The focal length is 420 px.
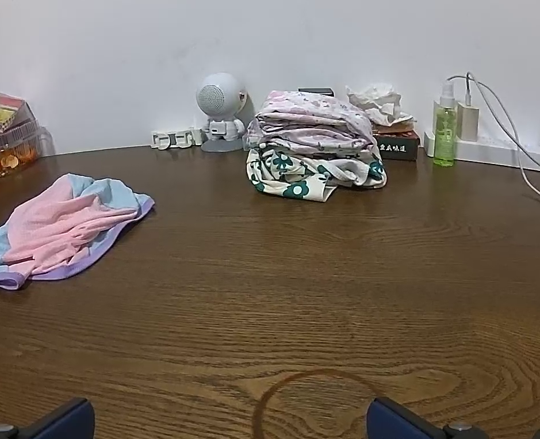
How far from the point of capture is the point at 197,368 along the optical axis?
24.7 centimetres

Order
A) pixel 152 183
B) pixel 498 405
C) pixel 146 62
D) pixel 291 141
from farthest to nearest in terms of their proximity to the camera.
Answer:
1. pixel 146 62
2. pixel 152 183
3. pixel 291 141
4. pixel 498 405

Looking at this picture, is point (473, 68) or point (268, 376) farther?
point (473, 68)

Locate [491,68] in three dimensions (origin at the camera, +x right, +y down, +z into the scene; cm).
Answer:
(35.8, -25.6, 60.6)

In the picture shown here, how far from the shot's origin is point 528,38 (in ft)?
1.853

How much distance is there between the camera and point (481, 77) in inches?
24.33

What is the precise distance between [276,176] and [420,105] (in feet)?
1.060

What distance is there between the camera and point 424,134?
0.669 m

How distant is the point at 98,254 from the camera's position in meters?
0.389

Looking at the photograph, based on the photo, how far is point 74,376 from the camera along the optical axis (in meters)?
0.242

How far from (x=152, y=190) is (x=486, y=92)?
538 mm

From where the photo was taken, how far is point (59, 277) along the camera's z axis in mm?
356

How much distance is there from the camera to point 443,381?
0.225 m

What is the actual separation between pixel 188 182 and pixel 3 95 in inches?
22.72

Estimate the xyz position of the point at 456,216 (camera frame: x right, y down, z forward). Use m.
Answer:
(0.200, -0.009, 0.434)

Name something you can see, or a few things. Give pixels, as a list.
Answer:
- ring stain (315, 423)

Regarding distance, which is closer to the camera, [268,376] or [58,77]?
[268,376]

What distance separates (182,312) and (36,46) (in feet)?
2.529
